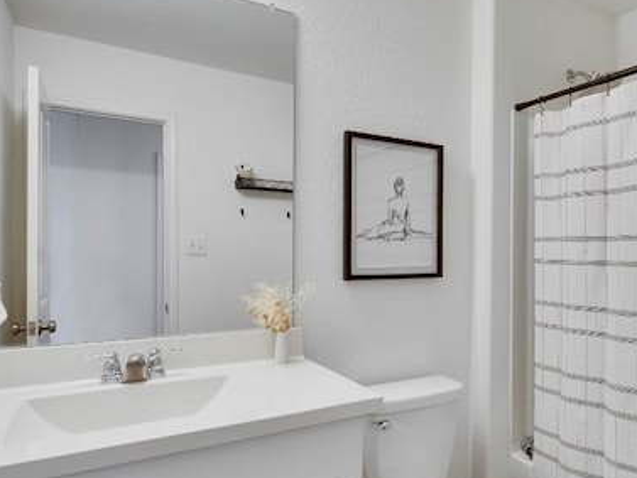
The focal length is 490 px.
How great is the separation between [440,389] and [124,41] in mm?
1498

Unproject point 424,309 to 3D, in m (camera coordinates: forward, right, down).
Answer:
(1.93, 0.44, 0.29)

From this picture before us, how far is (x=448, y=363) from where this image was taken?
196cm

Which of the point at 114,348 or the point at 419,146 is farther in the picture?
the point at 419,146

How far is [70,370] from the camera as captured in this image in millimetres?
1451

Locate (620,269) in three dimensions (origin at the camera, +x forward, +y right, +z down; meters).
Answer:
(1.47, 1.00, 0.10)

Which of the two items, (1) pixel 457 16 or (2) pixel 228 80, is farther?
(1) pixel 457 16

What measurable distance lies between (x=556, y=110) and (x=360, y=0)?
2.95ft

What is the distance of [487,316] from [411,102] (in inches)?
36.4

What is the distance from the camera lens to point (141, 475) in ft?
3.40

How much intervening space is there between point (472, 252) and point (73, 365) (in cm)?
146

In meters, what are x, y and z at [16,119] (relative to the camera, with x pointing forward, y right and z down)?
(1.46, -0.78, -0.31)

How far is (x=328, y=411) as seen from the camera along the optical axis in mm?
1169

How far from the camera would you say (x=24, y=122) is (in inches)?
57.6

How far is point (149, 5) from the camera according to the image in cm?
159

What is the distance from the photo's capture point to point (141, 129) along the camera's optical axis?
1.58 meters

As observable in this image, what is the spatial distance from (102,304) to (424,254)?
1.12 m

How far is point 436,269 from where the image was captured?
1.93 metres

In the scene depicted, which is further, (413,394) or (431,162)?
(431,162)

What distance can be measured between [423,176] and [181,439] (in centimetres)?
131

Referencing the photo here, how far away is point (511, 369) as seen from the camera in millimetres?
1945
